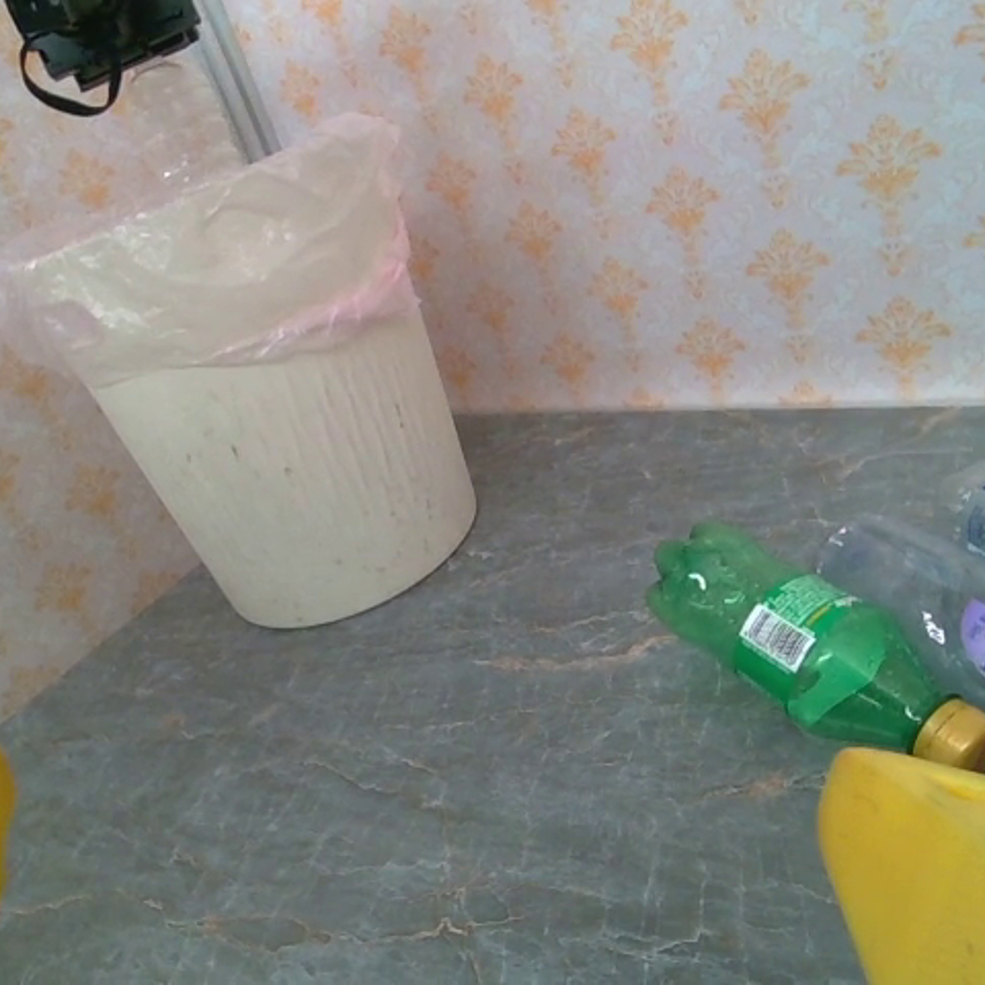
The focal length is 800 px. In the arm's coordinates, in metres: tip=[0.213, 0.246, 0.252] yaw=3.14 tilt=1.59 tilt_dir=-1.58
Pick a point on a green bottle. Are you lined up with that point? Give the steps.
Green bottle: at (825, 651)
Going straight down, the gripper lands: below the image
Offset right in the image ≈ 0.112 m
Offset up in the image ≈ 0.203 m
Image right, in the arm's axes = (cos(yaw), sin(yaw)) = (cos(3.14), sin(3.14)) = (-1.000, 0.002)
Image up, in the arm's axes = (-sin(yaw), cos(yaw)) = (-0.002, -1.000)
Move = offset right · image right + offset up · image up = 0.112 · (-1.000, 0.002) + 0.203 · (-0.002, -1.000) = (-0.112, -0.203) m
New position = tip + move = (0.213, 0.246) + (-0.112, -0.203) = (0.101, 0.043) m
Distance to move = √((-0.112)² + (-0.203)²) = 0.232 m
Lined up (within 0.02 m)? 0.232 ≥ 0.02, so no
